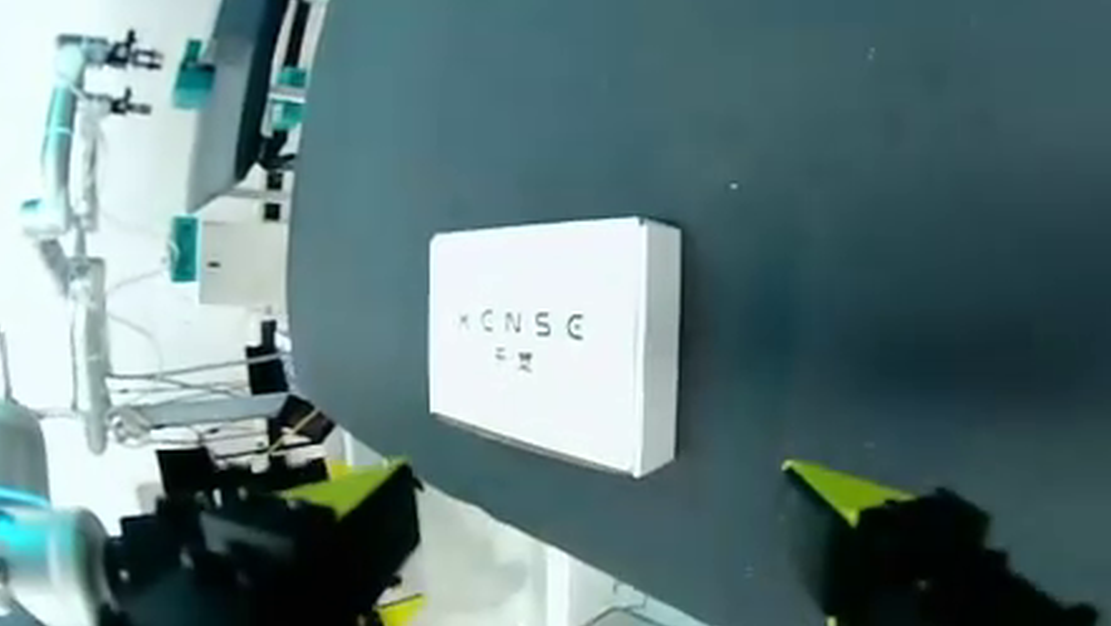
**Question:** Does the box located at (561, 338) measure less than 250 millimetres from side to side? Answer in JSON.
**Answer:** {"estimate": true}

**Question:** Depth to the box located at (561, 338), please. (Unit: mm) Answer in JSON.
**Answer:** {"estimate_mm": 325}

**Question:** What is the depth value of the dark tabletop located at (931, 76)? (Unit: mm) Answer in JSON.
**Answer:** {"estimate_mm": 219}

